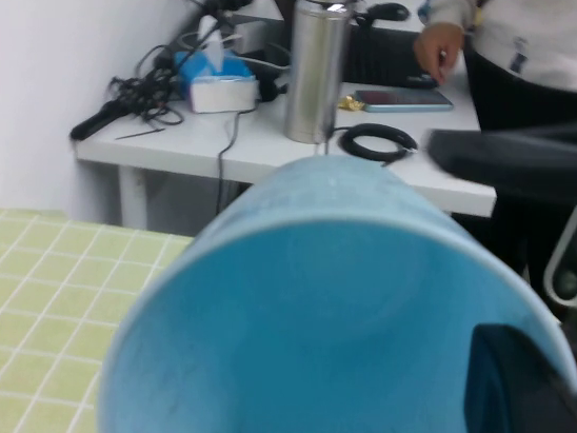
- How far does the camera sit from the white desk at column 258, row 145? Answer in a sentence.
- Seen from the camera, the white desk at column 258, row 145 lies at a depth of 0.985 m.
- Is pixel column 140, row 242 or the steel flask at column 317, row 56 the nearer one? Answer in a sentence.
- Of pixel column 140, row 242 and the steel flask at column 317, row 56, nearest the camera position is pixel column 140, row 242.
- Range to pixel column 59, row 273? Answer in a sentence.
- Seen from the camera, pixel column 59, row 273 lies at a depth of 0.720 m.
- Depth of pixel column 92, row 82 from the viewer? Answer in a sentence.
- Looking through the camera, pixel column 92, row 82 is about 0.967 m away.
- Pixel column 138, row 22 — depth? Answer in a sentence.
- The camera is separated from pixel column 138, row 22 by 1.083 m.
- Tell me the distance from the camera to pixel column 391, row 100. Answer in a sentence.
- The camera sees pixel column 391, row 100 at a depth of 1.128 m.
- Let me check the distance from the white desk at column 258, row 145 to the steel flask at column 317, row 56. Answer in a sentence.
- The distance of the white desk at column 258, row 145 from the steel flask at column 317, row 56 is about 0.162 m.
